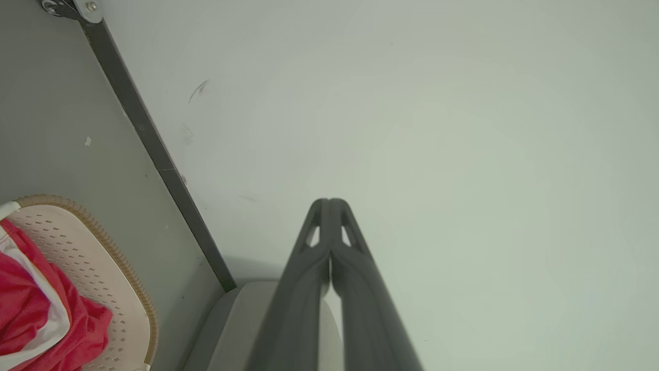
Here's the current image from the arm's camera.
depth of pixel (466,296) (centimeters) = 79.9
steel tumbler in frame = No.
